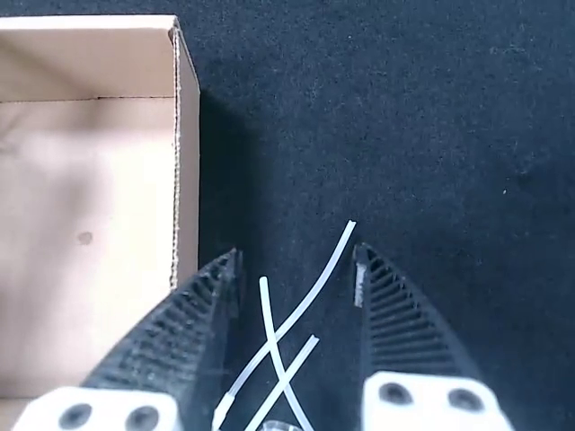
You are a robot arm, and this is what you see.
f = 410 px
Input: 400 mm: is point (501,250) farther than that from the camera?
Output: no
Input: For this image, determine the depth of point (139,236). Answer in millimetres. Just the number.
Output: 185
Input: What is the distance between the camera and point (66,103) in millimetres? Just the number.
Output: 201
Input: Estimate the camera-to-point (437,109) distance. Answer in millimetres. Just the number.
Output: 200
